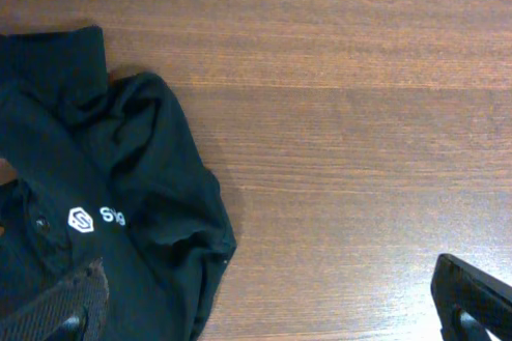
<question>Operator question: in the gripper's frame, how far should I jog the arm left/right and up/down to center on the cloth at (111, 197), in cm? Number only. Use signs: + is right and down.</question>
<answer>[-13.3, 8.2]</answer>
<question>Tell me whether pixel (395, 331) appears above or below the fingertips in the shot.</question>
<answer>below</answer>
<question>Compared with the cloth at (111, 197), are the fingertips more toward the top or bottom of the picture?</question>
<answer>bottom</answer>
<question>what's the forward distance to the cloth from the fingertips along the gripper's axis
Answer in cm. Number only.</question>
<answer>16.4</answer>
